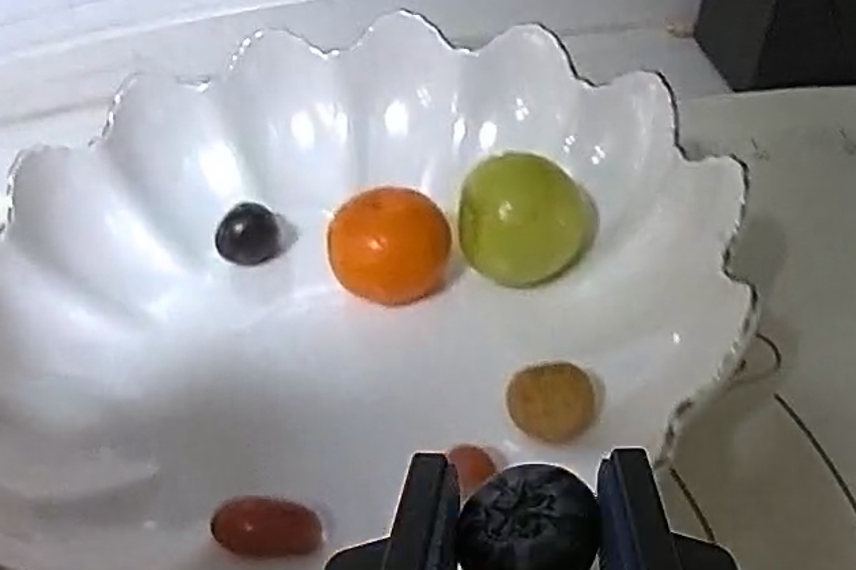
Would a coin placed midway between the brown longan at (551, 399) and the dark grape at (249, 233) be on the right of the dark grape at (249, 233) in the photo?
Yes.

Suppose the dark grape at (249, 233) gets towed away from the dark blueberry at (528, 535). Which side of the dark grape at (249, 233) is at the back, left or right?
Right.

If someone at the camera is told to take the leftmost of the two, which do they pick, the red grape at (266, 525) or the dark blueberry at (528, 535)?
The red grape.

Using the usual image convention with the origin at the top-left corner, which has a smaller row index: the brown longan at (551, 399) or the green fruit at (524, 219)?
The green fruit.

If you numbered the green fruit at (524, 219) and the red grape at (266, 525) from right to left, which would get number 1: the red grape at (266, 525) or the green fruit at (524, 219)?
The green fruit.

